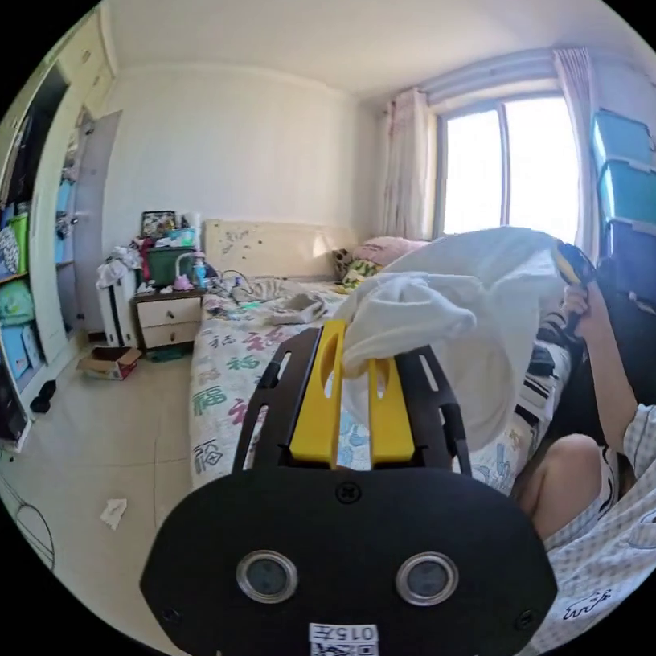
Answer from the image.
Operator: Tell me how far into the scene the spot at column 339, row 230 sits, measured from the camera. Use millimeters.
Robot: approximately 2729 mm
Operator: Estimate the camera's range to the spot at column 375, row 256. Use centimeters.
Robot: approximately 220.5 cm
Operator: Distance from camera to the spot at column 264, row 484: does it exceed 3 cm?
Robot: yep
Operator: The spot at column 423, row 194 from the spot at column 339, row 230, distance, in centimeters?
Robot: approximately 113.0 cm
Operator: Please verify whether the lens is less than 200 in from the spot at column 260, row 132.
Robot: yep
